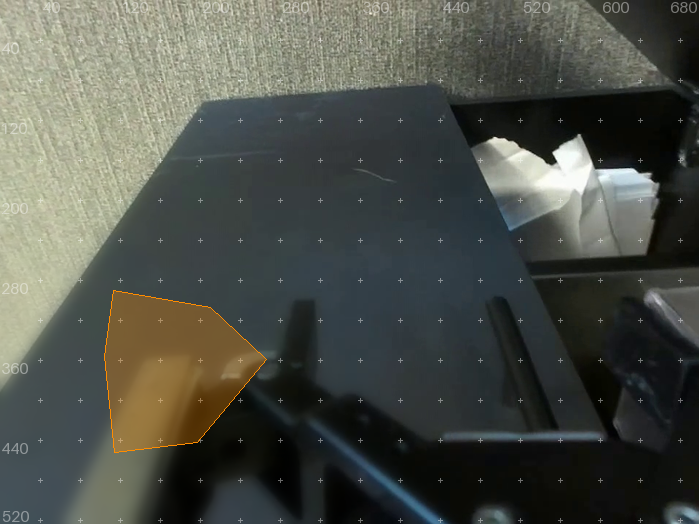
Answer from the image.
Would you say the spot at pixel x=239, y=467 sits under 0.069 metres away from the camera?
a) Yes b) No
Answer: b
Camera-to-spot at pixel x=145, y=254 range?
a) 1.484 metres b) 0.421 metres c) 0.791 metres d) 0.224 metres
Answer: b
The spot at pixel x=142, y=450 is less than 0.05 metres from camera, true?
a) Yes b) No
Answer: b
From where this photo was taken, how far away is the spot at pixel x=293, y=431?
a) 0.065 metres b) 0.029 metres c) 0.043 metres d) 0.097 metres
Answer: d
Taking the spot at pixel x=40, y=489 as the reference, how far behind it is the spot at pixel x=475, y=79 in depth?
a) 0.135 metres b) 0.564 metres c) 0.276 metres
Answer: b
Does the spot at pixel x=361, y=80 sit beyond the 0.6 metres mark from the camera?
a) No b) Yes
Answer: b
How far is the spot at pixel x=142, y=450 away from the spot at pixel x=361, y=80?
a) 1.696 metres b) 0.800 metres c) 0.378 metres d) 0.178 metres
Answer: b
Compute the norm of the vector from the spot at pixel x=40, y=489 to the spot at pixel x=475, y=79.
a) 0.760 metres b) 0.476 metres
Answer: a
